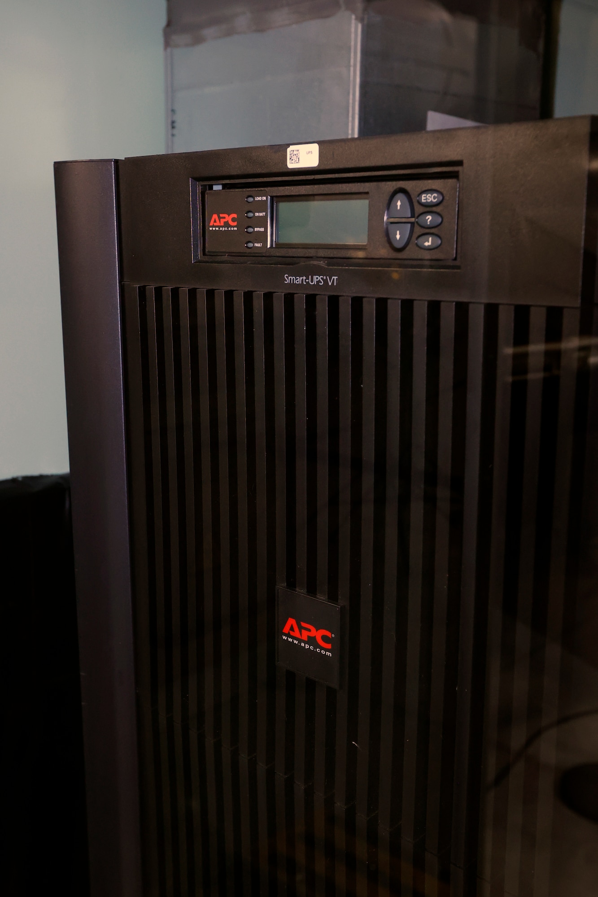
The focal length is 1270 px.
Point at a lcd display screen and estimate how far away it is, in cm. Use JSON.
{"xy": [321, 220], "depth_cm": 81.9}
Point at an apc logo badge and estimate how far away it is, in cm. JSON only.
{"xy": [309, 636], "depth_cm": 83.7}
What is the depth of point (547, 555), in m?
0.742
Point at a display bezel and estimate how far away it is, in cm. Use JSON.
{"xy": [329, 188], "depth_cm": 80.4}
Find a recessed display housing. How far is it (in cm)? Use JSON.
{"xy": [330, 219], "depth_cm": 81.3}
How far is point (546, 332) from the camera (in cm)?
72.0
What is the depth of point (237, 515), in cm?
87.1
